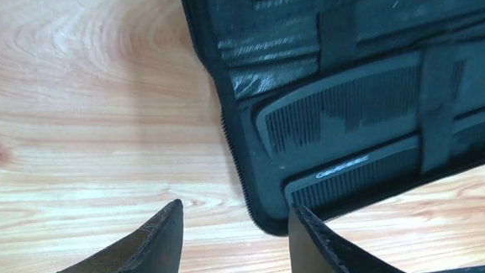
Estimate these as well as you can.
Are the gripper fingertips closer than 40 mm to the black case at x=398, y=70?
no
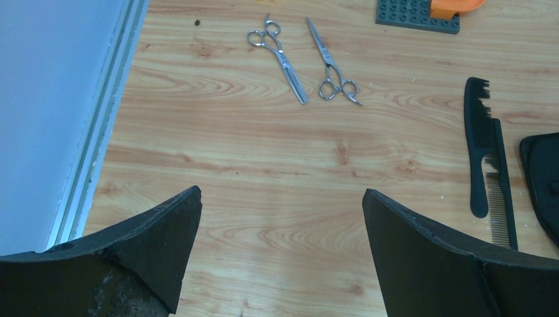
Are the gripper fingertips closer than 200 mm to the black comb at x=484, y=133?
no
